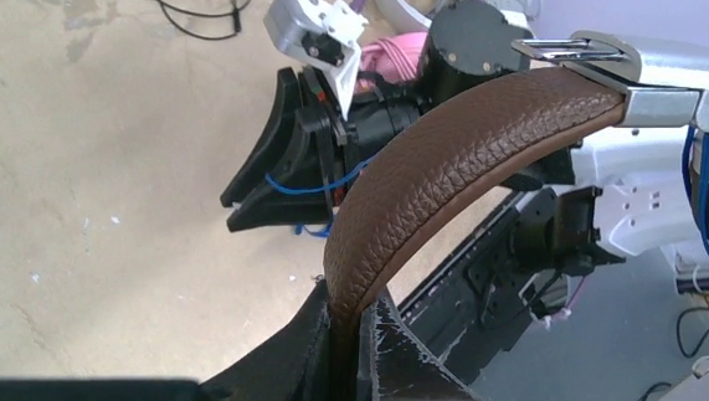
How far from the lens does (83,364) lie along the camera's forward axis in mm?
425

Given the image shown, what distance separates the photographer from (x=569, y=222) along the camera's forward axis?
1.840 feet

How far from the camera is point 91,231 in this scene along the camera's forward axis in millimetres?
446

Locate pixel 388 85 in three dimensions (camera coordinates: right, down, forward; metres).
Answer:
(0.025, -0.084, 0.390)

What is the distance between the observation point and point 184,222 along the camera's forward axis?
1.585 feet

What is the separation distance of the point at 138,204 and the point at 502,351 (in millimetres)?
427

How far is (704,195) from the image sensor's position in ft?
0.483

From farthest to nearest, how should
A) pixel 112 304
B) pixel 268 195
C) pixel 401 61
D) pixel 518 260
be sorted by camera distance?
pixel 518 260 → pixel 401 61 → pixel 112 304 → pixel 268 195

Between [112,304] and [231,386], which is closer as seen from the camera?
[231,386]

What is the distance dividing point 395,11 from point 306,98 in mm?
292

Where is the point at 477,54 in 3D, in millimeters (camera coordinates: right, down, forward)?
(75, -89, 320)

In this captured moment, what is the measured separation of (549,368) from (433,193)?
630mm

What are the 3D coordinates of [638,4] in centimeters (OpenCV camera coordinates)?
(38.0, -26.2, 68.6)

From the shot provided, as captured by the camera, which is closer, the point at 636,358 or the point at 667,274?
the point at 636,358

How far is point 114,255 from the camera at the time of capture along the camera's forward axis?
17.74 inches

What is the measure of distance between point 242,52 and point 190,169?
134 mm

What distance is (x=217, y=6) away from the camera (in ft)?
1.766

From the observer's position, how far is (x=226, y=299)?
48.8cm

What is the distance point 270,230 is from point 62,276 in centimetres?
17.6

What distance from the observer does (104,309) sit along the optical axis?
0.439m

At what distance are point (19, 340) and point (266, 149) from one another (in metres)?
0.233

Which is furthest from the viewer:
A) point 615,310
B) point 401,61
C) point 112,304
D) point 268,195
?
point 615,310
